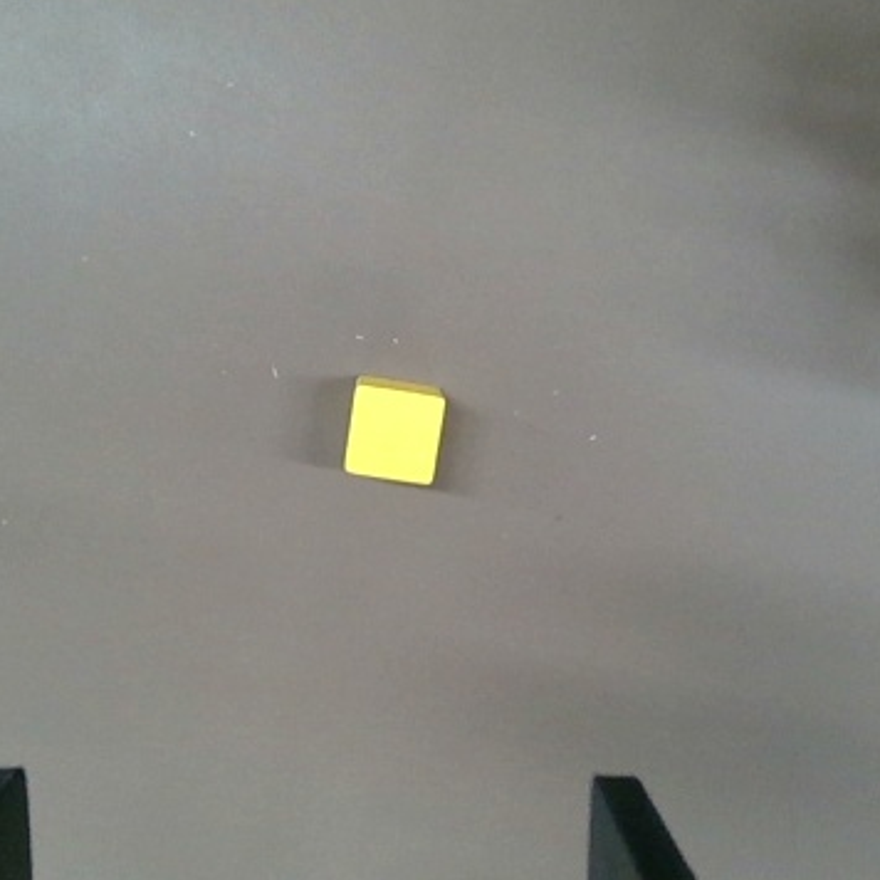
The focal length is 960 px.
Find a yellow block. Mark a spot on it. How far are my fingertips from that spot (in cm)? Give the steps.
Where the fingertips would meet: pixel (318, 799), depth ≈ 16.4 cm
Yellow block: pixel (394, 423), depth ≈ 52.0 cm
Forward = object depth − fingertip depth = 52.0 − 16.4 = 35.6 cm
Right of the fingertips ≈ 1.7 cm
Down from the fingertips ≈ -7.5 cm
Distance = √(forward² + right² + down²) = √(35.6² + 1.7² + (-7.5)²) = 36.4 cm
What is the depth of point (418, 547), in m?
0.585
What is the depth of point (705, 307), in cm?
55.4
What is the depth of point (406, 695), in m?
0.603
